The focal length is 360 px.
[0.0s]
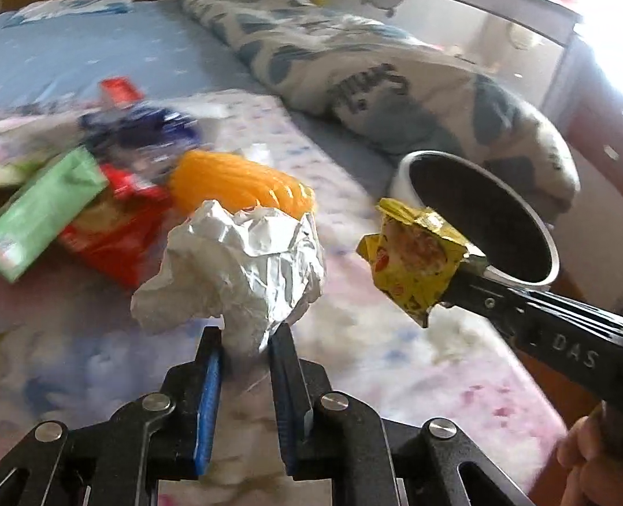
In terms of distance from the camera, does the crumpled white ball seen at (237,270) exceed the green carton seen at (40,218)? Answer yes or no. no
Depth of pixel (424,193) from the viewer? The camera is 15.9 in from pixel (424,193).
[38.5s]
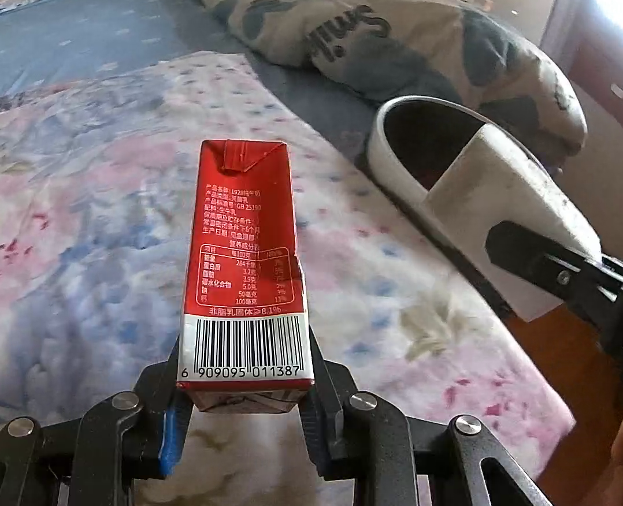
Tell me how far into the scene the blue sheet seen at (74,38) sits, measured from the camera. I'd estimate 24.4 in.
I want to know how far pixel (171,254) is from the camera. It's roughly 7.5 in from the lens.
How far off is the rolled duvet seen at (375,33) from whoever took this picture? It's about 16.6 in away.
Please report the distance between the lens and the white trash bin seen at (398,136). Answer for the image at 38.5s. Maybe 13.3 in.
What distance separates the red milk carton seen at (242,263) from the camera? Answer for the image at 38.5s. It's roughly 3.7 in from the lens.
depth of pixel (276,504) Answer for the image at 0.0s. Pixel (276,504) sits about 5.0 in away.
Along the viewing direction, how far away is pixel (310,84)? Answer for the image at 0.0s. Looks like 22.3 in.
